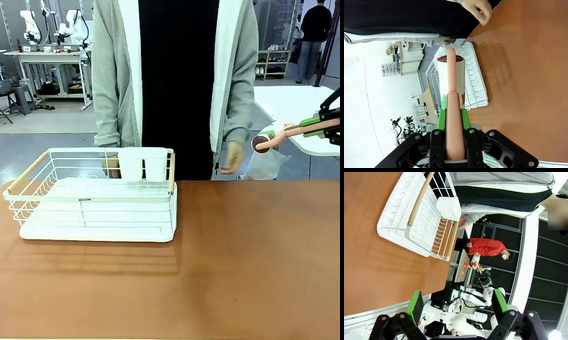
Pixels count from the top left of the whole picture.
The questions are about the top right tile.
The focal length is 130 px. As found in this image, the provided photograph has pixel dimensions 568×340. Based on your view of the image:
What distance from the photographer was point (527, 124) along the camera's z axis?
0.379 metres

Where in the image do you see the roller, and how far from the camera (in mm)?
(452, 77), 162 mm

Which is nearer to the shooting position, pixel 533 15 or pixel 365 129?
pixel 533 15

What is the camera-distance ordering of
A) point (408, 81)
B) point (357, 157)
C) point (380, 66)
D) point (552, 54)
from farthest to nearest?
point (408, 81) → point (380, 66) → point (357, 157) → point (552, 54)

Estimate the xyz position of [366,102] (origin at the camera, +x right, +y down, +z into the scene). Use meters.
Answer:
(-3.266, 0.593, 3.774)

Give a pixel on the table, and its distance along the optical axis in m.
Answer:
[526, 88], 0.369 m

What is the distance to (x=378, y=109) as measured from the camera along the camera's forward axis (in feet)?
13.068

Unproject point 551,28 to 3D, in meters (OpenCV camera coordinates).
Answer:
(0.259, -0.157, 0.248)

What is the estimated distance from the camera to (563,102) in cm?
25.6

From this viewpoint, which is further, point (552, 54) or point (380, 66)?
point (380, 66)

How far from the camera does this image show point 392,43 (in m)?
4.369

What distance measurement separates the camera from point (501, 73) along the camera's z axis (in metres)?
0.457

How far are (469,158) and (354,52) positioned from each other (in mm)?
5341

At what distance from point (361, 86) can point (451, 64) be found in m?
5.062

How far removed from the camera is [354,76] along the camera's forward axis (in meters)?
3.694

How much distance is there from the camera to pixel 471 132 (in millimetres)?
106

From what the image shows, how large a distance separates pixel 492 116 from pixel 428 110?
185.2 centimetres

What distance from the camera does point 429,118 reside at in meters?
2.308

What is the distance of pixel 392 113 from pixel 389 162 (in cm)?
490.7
